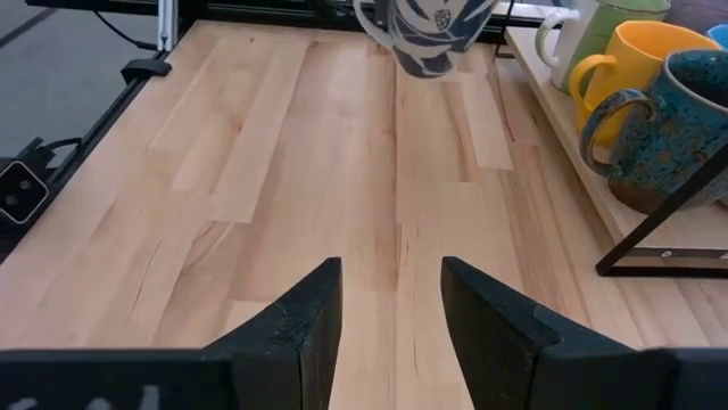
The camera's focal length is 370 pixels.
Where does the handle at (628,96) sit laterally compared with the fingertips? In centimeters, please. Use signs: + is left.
-18.1
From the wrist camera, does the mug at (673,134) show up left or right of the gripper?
right
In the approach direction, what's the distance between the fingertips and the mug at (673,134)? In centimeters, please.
17.1
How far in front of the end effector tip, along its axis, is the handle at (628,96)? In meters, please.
0.178
